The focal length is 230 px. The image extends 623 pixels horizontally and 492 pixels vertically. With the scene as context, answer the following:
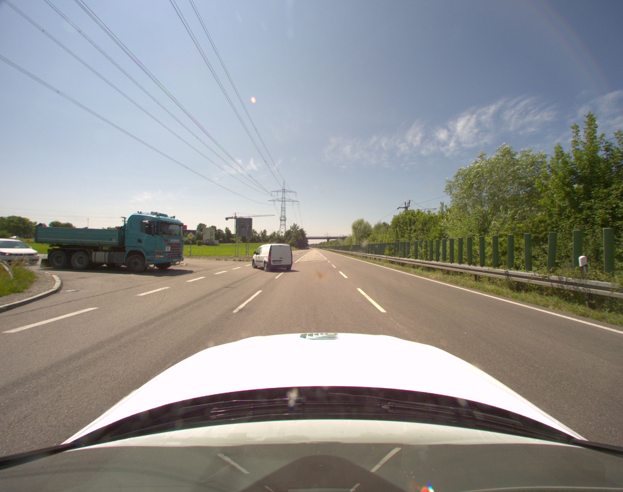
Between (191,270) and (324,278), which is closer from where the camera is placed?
(324,278)

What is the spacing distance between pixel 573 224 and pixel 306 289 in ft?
32.3

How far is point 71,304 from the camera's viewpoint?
20.9ft

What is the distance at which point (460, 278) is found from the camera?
10.5 meters

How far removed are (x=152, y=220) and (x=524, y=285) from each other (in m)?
17.2

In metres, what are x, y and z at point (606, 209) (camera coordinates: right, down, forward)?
(9.36, -1.10, 7.51)

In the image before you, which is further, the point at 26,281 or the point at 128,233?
the point at 128,233

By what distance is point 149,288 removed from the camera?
8.73 metres

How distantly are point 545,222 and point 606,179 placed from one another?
2168 millimetres

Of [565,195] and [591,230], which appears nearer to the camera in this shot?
[591,230]

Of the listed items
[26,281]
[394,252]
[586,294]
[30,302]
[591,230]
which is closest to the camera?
[586,294]

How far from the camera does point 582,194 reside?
26.9 ft

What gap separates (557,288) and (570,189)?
487 centimetres

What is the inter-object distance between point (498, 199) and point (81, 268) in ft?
76.5

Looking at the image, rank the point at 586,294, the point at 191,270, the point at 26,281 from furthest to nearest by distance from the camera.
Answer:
the point at 191,270 → the point at 26,281 → the point at 586,294

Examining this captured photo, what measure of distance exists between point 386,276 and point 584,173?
8.06 metres

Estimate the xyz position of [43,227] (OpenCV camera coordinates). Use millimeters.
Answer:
(-15789, -971, 13514)

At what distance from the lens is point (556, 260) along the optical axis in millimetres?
8318

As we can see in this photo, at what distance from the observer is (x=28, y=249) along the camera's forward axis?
14.9m

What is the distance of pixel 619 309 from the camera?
205 inches

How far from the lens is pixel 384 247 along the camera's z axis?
22.1m

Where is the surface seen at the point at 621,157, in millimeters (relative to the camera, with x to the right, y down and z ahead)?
(10034, -2822, 7647)

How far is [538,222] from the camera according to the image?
9.37 meters
